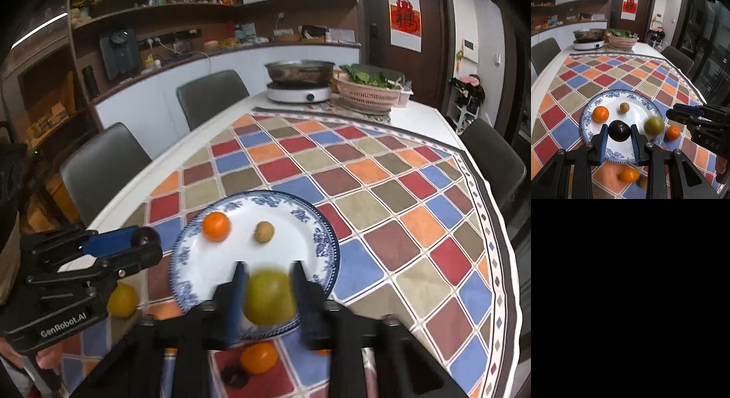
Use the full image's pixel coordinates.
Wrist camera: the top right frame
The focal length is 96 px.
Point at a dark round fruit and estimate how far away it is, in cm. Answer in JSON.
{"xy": [619, 132], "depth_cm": 10.7}
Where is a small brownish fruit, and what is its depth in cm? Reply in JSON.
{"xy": [624, 107], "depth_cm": 25.0}
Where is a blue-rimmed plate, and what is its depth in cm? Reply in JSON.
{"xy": [589, 109], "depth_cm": 24.7}
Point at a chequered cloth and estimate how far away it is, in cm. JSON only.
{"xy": [605, 79], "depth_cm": 36.1}
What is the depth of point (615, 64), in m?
0.463
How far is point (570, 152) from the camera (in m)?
0.069
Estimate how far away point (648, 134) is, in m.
0.206
